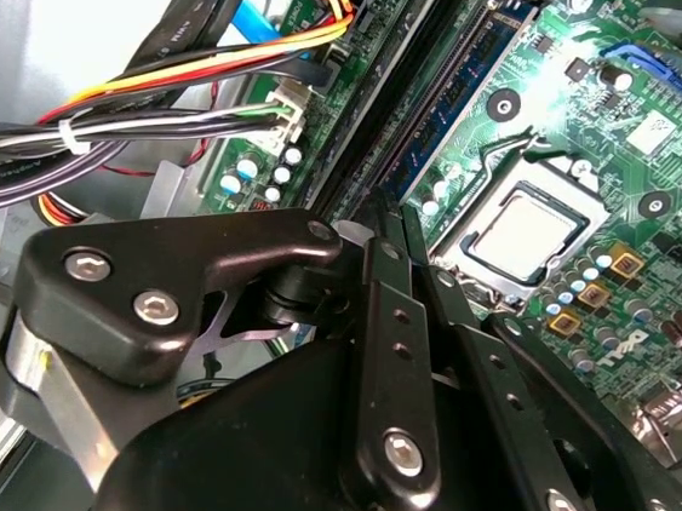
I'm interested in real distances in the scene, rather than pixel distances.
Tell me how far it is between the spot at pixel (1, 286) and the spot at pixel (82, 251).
9.2 cm
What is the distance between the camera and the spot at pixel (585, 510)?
6.8 cm
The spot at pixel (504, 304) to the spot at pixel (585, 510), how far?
14.7 cm
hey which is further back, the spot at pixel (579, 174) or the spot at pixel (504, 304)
the spot at pixel (504, 304)
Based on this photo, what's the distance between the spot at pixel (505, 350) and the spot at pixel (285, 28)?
12.7 cm
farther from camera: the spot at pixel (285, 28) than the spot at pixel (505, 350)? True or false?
true
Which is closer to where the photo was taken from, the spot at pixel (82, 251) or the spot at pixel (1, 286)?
the spot at pixel (82, 251)
